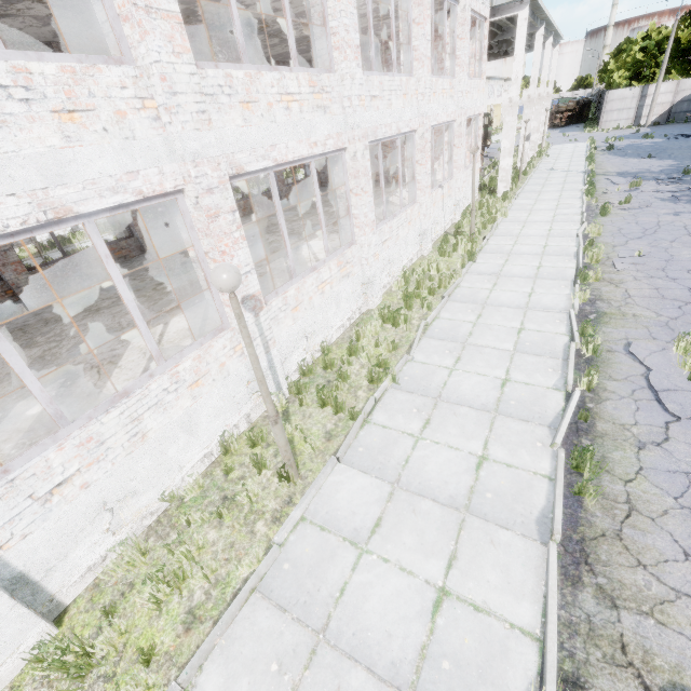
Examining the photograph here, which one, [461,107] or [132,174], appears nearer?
[132,174]

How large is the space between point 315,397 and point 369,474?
84.7 inches

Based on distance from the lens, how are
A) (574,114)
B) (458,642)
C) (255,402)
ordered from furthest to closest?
(574,114) > (255,402) > (458,642)

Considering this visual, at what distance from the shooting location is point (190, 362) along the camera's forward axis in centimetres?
521

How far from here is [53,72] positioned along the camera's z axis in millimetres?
3348

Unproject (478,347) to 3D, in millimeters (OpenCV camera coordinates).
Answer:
(2955, 36, 7656)

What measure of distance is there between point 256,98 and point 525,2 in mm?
17269

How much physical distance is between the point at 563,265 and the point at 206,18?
1355 cm

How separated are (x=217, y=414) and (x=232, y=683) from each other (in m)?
3.42

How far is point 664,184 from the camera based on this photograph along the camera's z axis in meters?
16.6

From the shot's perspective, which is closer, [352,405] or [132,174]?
[132,174]

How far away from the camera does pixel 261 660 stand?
11.7 feet

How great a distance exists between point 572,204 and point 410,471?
656 inches

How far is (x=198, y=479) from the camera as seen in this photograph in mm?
5383

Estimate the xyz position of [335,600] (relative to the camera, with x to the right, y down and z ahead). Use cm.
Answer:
(-12, 291, 394)

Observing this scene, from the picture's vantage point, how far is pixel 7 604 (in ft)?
11.8

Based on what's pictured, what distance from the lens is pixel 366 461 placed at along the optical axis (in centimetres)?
549

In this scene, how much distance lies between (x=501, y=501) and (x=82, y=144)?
652 cm

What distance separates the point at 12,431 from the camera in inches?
214

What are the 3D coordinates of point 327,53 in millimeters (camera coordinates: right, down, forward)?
(-358, -5868, 6941)

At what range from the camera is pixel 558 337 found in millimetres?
7551

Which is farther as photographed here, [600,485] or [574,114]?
[574,114]

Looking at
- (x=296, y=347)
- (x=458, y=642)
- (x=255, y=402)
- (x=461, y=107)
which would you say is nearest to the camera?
(x=458, y=642)
